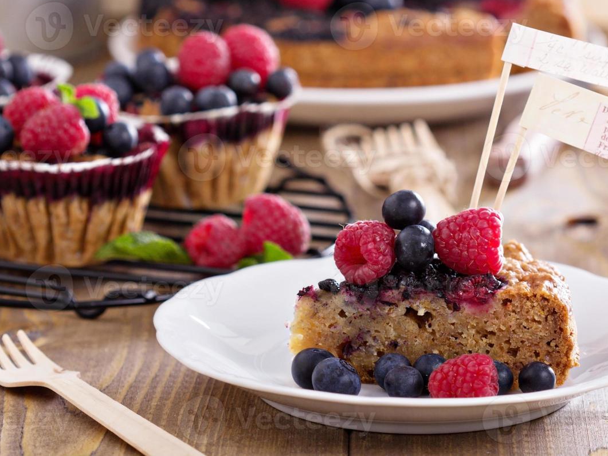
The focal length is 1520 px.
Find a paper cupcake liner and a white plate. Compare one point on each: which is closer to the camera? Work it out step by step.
Paper cupcake liner: pixel (219, 154), depth: about 69.3 cm
White plate: pixel (263, 358), depth: about 53.9 cm
Depths: 53.9 < 69.3
Closer: white plate
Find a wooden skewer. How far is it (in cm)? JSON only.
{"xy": [490, 136], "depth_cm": 54.9}
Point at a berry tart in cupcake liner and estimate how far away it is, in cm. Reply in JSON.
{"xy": [211, 114], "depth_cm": 68.0}
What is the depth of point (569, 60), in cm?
53.7
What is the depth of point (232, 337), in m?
0.541
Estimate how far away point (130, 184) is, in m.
0.633
